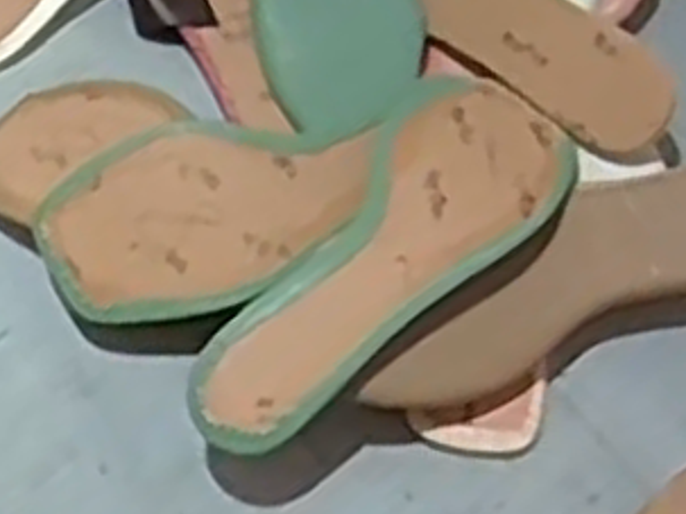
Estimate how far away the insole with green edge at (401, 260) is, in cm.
67.2
